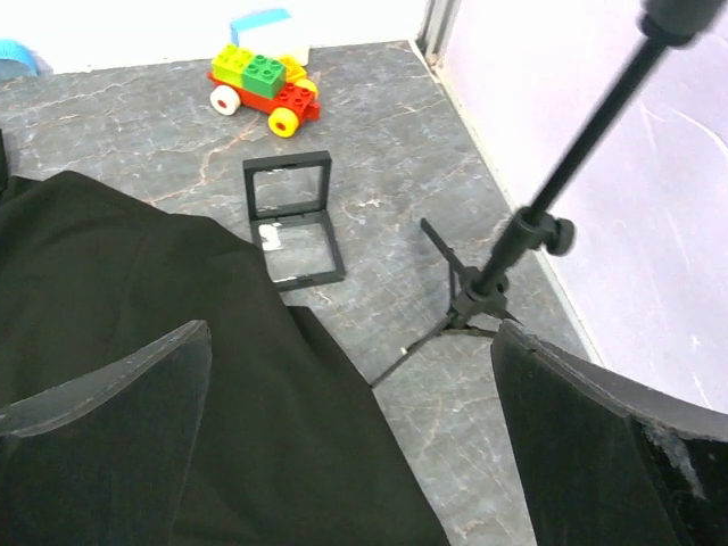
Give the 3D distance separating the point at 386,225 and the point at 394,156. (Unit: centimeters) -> Estimated: 8.7 centimeters.
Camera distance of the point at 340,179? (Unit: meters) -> That's 0.473 meters.
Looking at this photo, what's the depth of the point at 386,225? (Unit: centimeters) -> The point at 386,225 sits about 45.4 centimeters away.
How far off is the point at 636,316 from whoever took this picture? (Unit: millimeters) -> I'd say 404 millimeters.
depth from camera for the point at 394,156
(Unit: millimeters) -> Close to 498 millimeters.
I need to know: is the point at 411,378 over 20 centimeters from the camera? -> yes
